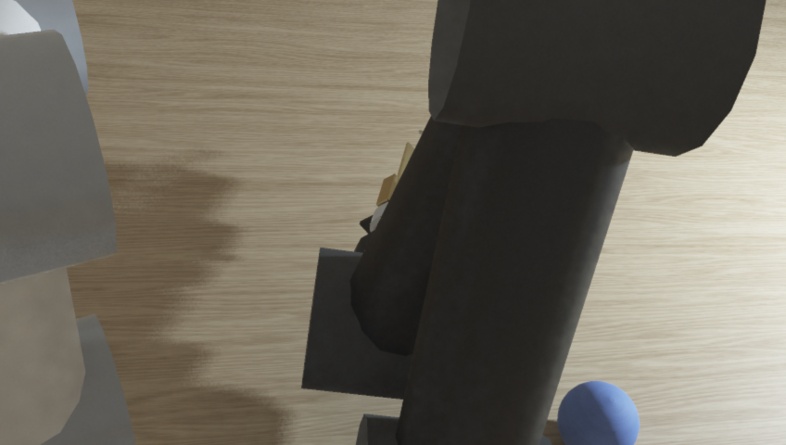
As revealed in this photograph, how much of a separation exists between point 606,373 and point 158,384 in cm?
40.8

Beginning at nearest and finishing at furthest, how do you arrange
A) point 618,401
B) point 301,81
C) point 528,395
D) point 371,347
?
point 528,395 < point 371,347 < point 618,401 < point 301,81

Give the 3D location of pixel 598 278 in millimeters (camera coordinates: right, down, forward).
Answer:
(220, 60, 797)

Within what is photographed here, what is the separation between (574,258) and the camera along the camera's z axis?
1.156 ft

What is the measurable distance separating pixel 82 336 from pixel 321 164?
1.628 ft

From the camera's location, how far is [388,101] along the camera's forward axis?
3.167 feet

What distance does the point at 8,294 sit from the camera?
26.3cm

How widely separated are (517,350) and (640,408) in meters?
0.372

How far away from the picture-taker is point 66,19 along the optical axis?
422 mm

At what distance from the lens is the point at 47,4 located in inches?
16.43

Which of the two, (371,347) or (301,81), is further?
(301,81)

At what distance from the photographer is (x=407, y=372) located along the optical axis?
529 mm

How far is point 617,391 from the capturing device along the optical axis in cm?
61.4

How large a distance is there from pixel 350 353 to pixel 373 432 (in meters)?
0.083

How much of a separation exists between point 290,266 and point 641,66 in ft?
1.622

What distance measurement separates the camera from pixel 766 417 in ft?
2.301

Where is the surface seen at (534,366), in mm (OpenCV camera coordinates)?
(72, 73, 377)

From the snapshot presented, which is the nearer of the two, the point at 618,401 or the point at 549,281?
the point at 549,281

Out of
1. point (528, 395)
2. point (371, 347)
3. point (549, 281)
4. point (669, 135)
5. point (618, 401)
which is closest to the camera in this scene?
point (669, 135)

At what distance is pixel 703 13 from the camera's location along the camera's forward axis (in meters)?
0.292

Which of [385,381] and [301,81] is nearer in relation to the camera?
[385,381]

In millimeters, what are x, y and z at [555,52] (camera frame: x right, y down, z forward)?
(64, -67, 294)

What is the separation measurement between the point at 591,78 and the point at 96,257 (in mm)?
200
